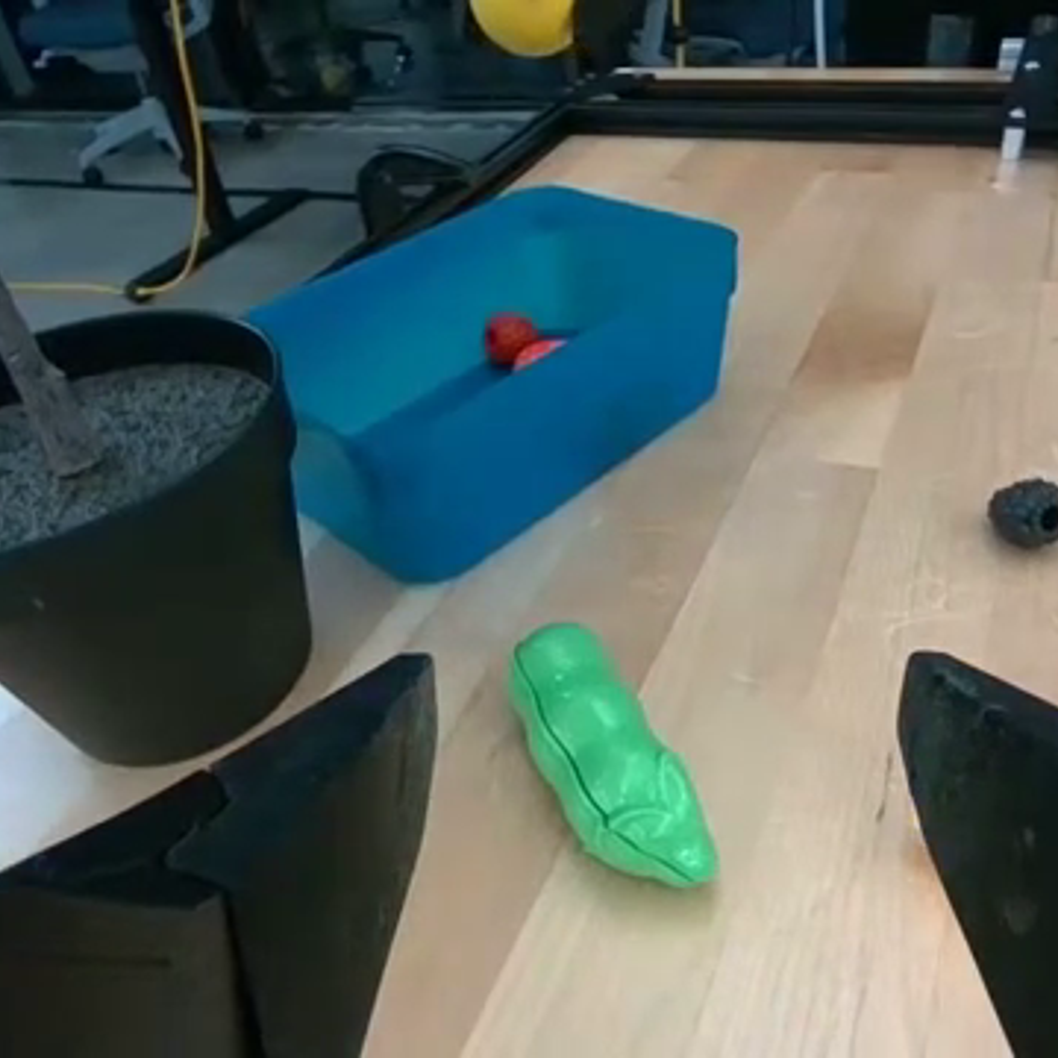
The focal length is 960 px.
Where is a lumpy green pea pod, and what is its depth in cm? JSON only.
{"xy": [615, 777], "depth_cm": 23.0}
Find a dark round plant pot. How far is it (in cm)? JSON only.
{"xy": [130, 618], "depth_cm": 23.6}
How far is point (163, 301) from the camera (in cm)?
258.2
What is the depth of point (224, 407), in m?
0.276
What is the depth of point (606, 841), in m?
0.227
